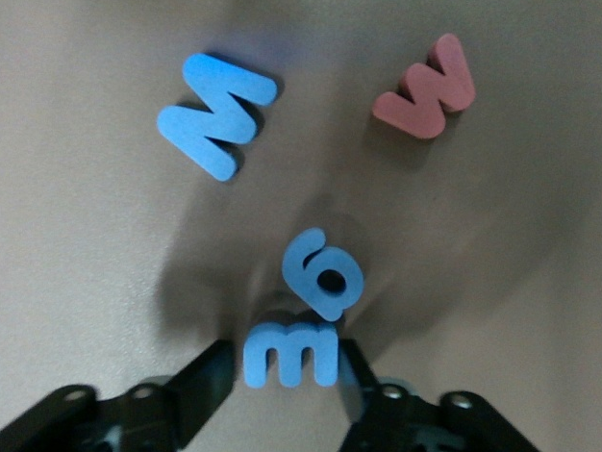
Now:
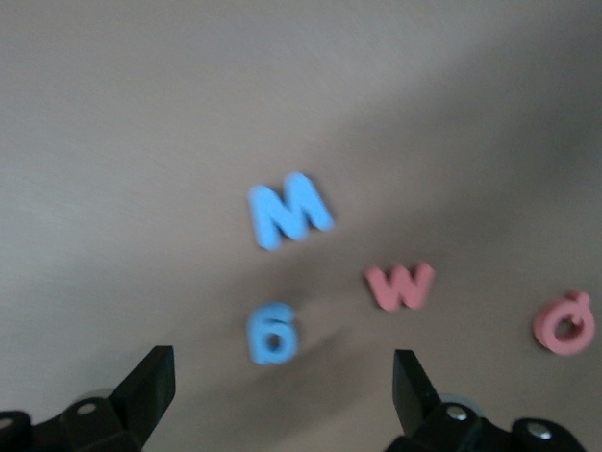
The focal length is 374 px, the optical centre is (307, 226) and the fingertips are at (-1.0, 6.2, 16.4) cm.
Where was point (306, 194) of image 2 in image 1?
[215, 74]
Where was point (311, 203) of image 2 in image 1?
[231, 80]
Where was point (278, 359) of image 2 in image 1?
[348, 302]
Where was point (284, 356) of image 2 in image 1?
[352, 295]
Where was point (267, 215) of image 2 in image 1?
[197, 139]
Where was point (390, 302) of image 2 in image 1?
[430, 123]
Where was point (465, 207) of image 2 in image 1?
out of view
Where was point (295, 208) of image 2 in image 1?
[216, 102]
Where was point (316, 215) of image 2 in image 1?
[249, 88]
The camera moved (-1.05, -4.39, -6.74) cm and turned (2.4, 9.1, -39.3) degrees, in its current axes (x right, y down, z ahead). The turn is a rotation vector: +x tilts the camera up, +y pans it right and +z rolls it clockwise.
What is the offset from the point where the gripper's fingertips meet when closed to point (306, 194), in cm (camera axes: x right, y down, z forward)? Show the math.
Same point in image 1: (215, 74)
Lens distortion: small
Corrected for the turn = (215, 74) rotated by (-2.4, -9.1, 39.3) degrees = (272, 43)
Parallax in y = 43 - 194 = -151 px
Pixels from centre = 43 - 226 = -183 px
Depth = (focal length * move down - pixels from centre * move ahead) / parallax = (374 * (-4.39) - (-183) * (-6.74)) / (-151) = (-1641.86 - 1233.42) / (-151) = -2875.28 / (-151) = 19.0 cm
Right of the camera = (x - centre x) * depth / focal length = (306 - 307) * 19.0 / 374 = -0.1 cm
Down from the camera = (y - centre y) * depth / focal length = (194 - 226) * 19.0 / 374 = -1.6 cm
From the fingertips = (right, down, depth) - fingertips = (-0.1, -1.6, 19.0) - (-1.0, 6.2, 16.4) = (0.9, -7.8, 2.6) cm
Between the fingers? no
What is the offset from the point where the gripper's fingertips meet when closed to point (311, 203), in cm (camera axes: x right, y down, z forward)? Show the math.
Same point in image 1: (231, 80)
Lens distortion: small
Corrected for the turn = (231, 80) rotated by (-2.4, -9.1, 39.3) degrees = (281, 59)
Parallax in y = 59 - 203 = -144 px
Pixels from centre = 59 - 226 = -167 px
Depth = (focal length * move down - pixels from centre * move ahead) / parallax = (374 * (-4.39) - (-167) * (-6.74)) / (-144) = (-1641.86 - 1125.58) / (-144) = -2767.44 / (-144) = 19.2 cm
Right of the camera = (x - centre x) * depth / focal length = (311 - 307) * 19.2 / 374 = 0.2 cm
Down from the camera = (y - centre y) * depth / focal length = (203 - 226) * 19.2 / 374 = -1.2 cm
From the fingertips = (right, down, depth) - fingertips = (0.2, -1.2, 19.2) - (-1.0, 6.2, 16.4) = (1.2, -7.4, 2.8) cm
Between the fingers? no
